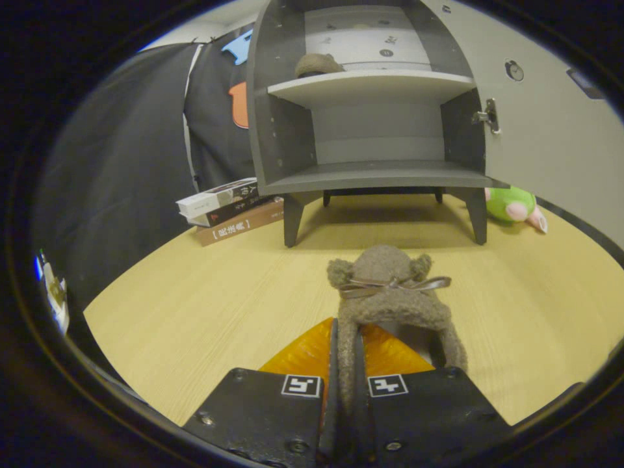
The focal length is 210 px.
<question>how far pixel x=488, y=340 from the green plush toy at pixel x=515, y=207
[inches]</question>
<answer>12.4 inches.</answer>
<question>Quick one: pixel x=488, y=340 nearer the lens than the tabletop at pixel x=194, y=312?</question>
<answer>Yes.</answer>
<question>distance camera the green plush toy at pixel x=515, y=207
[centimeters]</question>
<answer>25.3 centimeters.</answer>
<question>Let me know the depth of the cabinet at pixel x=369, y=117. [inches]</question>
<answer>16.9 inches.</answer>
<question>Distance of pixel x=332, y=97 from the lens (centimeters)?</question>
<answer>34.4 centimeters.</answer>
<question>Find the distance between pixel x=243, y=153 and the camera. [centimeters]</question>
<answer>79.2 centimeters.</answer>
